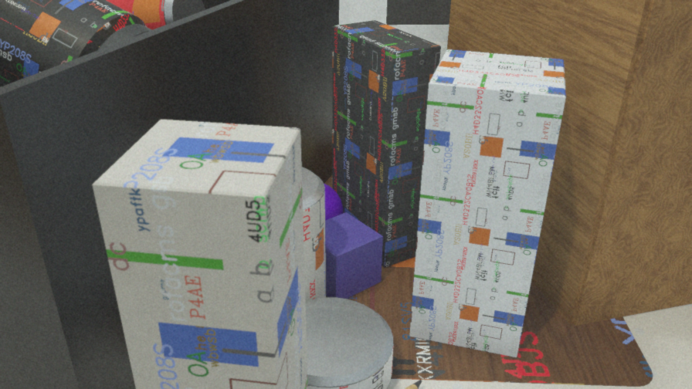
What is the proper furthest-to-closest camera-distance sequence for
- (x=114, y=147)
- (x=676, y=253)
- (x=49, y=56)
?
(x=676, y=253) > (x=49, y=56) > (x=114, y=147)

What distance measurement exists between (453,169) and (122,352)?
0.778 ft

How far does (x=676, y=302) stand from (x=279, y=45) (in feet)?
1.243

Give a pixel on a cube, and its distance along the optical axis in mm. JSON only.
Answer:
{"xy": [351, 256], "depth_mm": 483}

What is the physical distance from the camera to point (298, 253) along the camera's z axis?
0.304 meters

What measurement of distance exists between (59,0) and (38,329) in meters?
0.215

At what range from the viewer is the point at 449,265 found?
1.388ft

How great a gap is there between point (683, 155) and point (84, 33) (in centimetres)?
40.4

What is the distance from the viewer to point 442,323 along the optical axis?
448 mm

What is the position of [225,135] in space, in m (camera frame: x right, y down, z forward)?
(-0.053, -0.026, 0.277)

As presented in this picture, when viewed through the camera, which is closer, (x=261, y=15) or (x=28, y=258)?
(x=28, y=258)

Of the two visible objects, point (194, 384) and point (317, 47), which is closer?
point (194, 384)

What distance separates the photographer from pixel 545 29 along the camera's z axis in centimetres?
46.1

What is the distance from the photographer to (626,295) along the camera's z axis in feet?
1.555

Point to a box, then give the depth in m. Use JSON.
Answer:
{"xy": [381, 128], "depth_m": 0.487}

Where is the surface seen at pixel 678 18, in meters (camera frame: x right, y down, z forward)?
(0.196, -0.104, 0.368)

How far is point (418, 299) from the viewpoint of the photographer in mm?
444

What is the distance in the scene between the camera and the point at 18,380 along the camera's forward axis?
1.253 ft

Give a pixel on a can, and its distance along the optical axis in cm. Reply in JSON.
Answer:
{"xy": [347, 346], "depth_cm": 40.3}

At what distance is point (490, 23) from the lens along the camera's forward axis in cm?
54.1
